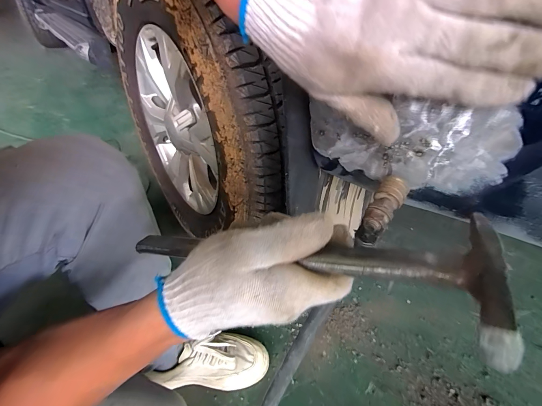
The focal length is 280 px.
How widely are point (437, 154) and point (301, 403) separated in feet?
1.77

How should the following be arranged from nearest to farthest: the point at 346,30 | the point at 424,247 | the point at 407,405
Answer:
1. the point at 346,30
2. the point at 407,405
3. the point at 424,247

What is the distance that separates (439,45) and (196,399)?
0.65 meters

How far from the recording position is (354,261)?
0.18 meters

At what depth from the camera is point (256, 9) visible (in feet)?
0.58

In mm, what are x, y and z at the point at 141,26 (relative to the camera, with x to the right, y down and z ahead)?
(-273, -374, 595)

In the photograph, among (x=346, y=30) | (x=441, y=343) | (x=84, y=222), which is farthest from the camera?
(x=441, y=343)

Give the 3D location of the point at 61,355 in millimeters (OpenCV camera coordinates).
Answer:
(-169, 124, 228)

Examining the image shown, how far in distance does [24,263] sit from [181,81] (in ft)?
1.30

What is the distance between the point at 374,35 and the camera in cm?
15.8

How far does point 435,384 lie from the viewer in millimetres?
575

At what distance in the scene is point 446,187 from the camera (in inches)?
9.35

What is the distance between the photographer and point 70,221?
30.1 centimetres

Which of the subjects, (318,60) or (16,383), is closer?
(318,60)

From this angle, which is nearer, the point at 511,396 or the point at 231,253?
the point at 231,253

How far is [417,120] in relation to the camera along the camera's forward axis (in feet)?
0.70

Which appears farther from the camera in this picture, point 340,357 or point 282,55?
point 340,357

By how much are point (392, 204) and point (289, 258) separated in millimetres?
107

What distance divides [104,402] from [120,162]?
29.6 cm

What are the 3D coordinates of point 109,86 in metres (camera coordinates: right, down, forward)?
(-1.151, -0.830, 2.014)

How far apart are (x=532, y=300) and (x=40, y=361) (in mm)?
1019

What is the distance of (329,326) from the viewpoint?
66.7cm

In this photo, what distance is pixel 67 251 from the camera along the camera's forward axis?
1.038ft
